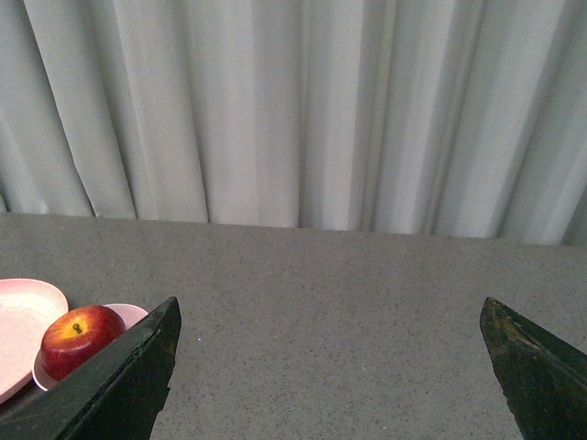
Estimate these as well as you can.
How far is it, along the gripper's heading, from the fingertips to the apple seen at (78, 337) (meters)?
0.173 m

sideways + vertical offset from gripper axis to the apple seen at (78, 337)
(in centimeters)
21.8 cm to the left / 20.2 cm down

